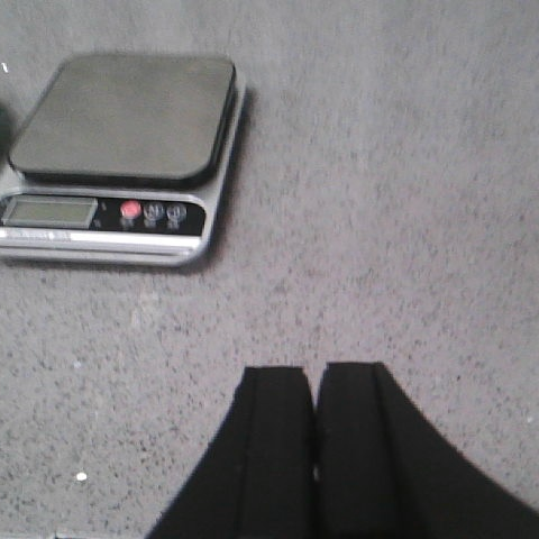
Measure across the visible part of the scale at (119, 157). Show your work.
Real size ≈ 14.3 cm
Edge pixels: (8, 152), (228, 162)
Apparent size = √((228 − 8)² + (162 − 152)²) = 220 px
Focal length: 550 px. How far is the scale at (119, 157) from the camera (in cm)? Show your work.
Depth = focal length × real size ÷ apparent size = 550 × 14.3 ÷ 220 = 35.8 cm
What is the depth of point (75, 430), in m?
0.282
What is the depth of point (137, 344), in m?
0.313
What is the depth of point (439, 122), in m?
0.438
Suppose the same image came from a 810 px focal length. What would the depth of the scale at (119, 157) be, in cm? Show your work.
Depth = focal length × real size ÷ apparent size = 810 × 14.3 ÷ 220 = 52.6 cm
